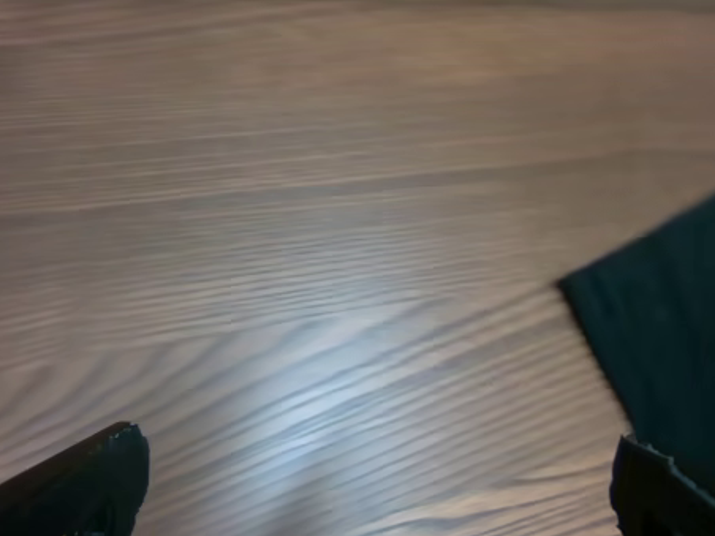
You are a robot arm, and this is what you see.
1. need distance point x=313, y=105 to point x=130, y=103
[meters] Digits only.
0.121
2. Determine the distance from point x=643, y=18 to point x=519, y=203. [meters] Digits only.
0.281
3. Point x=139, y=462 — depth, in meters? Digits only.
0.096
4. Find the distance between point x=494, y=59 and point x=46, y=256. [meters] Digits only.
0.362
5. Which is at a greater distance from the camera, point x=46, y=256 or point x=494, y=59?
point x=494, y=59
6. Camera distance of point x=643, y=18, in meters? Digits only.
0.494
